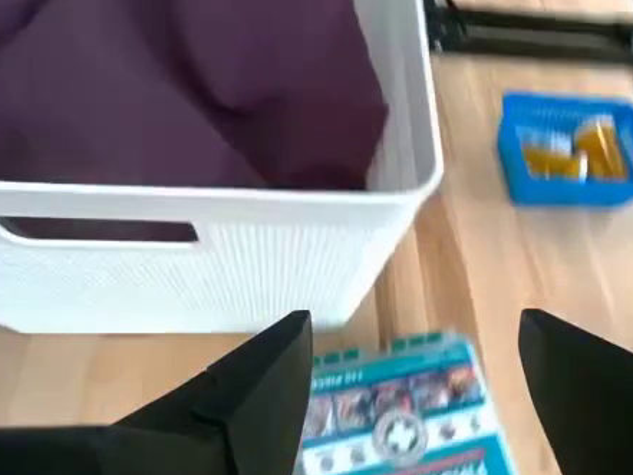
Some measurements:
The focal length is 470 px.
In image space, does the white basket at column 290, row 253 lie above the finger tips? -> Yes.
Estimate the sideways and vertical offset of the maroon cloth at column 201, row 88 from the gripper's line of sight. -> 11.9 cm left and 4.8 cm up, roughly.
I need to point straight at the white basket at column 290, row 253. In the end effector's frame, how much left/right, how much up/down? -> To center the white basket at column 290, row 253 on the tool axis, the gripper moves 5.8 cm left and 3.1 cm down.
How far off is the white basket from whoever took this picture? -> It's roughly 24.3 cm from the lens.
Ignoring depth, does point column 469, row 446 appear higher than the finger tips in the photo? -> No.
